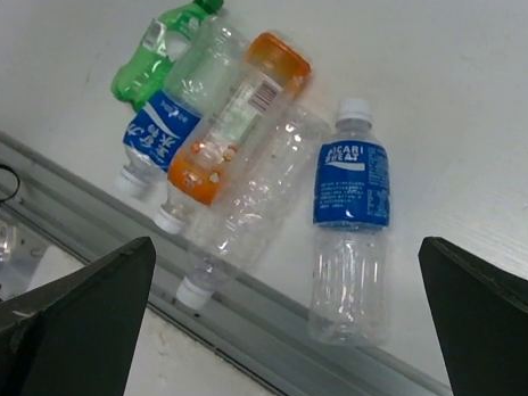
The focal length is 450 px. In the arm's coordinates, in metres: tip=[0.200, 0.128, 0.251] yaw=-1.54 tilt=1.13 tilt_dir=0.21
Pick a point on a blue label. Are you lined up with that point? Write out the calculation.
Blue label: at (352, 173)
Where the gripper would land if lowered straight down: (398, 275)
Gap right in the image ≈ -0.023 m
Gap up in the image ≈ 0.079 m
Image right, in the arm's axes = (cos(yaw), sin(yaw)) = (cos(-1.54), sin(-1.54)) = (0.031, -1.000)
Image up, in the arm's axes = (-sin(yaw), cos(yaw)) = (1.000, 0.031)
Move = gap right * image right + gap up * image up = -0.023 * (0.031, -1.000) + 0.079 * (1.000, 0.031) = (0.078, 0.025) m
New position = tip + move = (0.200, 0.128) + (0.078, 0.025) = (0.278, 0.153) m
Length of the move = sqrt(0.078^2 + 0.025^2) = 0.082 m
Lined up (within 0.02 m)? 0.082 >= 0.02, so no
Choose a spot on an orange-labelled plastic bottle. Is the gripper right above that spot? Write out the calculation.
Orange-labelled plastic bottle: at (274, 73)
Where the gripper would land if lowered straight down: (398, 275)
Gap right in the image ≈ -0.093 m
Gap up in the image ≈ 0.185 m
Image right, in the arm's axes = (cos(yaw), sin(yaw)) = (cos(-1.54), sin(-1.54)) = (0.031, -1.000)
Image up, in the arm's axes = (-sin(yaw), cos(yaw)) = (1.000, 0.031)
Move = gap right * image right + gap up * image up = -0.093 * (0.031, -1.000) + 0.185 * (1.000, 0.031) = (0.182, 0.099) m
New position = tip + move = (0.200, 0.128) + (0.182, 0.099) = (0.382, 0.227) m
Length of the move = sqrt(0.182^2 + 0.099^2) = 0.207 m
Lined up (within 0.02 m)? 0.207 >= 0.02, so no
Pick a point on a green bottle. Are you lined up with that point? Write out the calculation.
Green bottle: at (140, 76)
Where the gripper would land if lowered straight down: (398, 275)
Gap right in the image ≈ -0.252 m
Gap up in the image ≈ 0.214 m
Image right, in the arm's axes = (cos(yaw), sin(yaw)) = (cos(-1.54), sin(-1.54)) = (0.031, -1.000)
Image up, in the arm's axes = (-sin(yaw), cos(yaw)) = (1.000, 0.031)
Move = gap right * image right + gap up * image up = -0.252 * (0.031, -1.000) + 0.214 * (1.000, 0.031) = (0.206, 0.259) m
New position = tip + move = (0.200, 0.128) + (0.206, 0.259) = (0.406, 0.387) m
Length of the move = sqrt(0.206^2 + 0.259^2) = 0.331 m
Lined up (within 0.02 m)? 0.331 >= 0.02, so no
